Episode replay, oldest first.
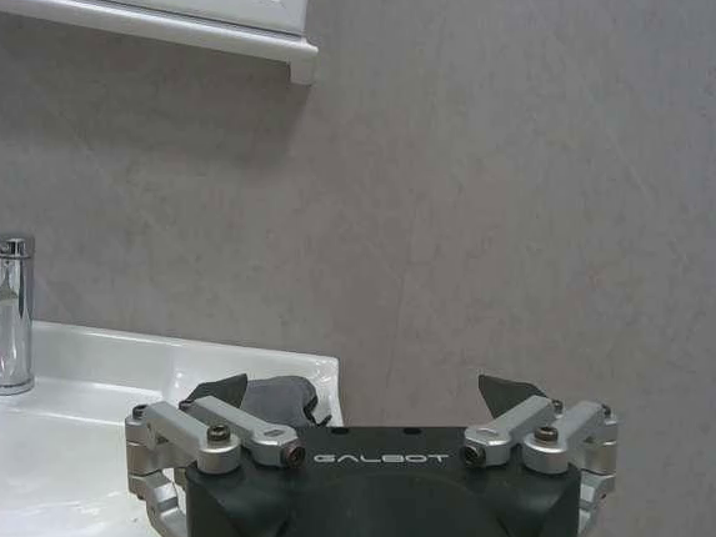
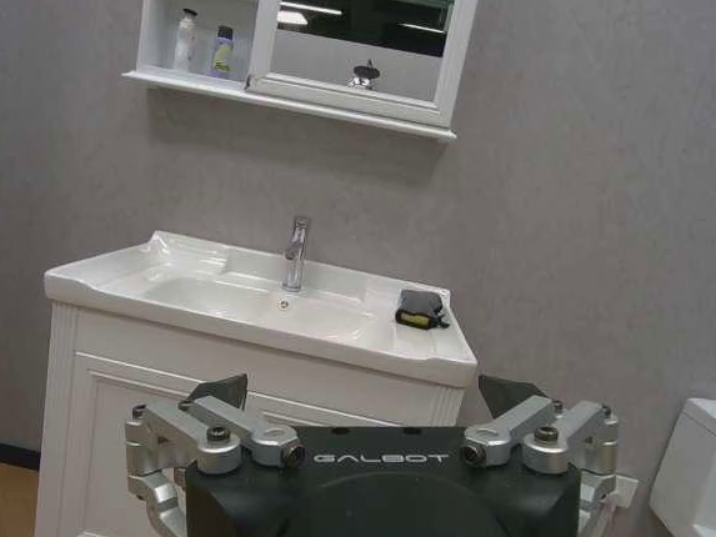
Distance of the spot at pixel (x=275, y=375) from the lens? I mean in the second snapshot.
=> 852 mm
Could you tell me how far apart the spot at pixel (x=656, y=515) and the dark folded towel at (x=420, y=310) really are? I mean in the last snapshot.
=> 871 mm
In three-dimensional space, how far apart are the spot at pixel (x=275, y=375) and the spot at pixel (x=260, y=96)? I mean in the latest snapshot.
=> 636 mm
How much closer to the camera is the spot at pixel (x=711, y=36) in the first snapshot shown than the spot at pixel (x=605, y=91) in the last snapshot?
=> 474 mm
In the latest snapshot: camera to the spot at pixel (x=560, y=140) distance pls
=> 1199 mm
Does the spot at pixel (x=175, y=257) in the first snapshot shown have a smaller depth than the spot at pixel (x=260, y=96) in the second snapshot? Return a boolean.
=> True
